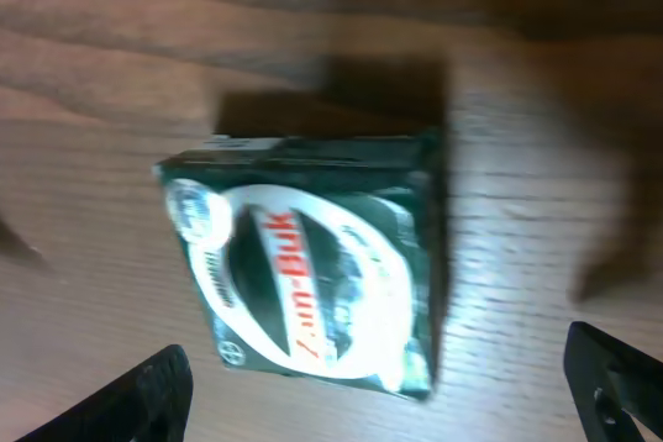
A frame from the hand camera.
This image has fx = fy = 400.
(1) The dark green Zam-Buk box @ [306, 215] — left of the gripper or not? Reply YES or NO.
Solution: YES
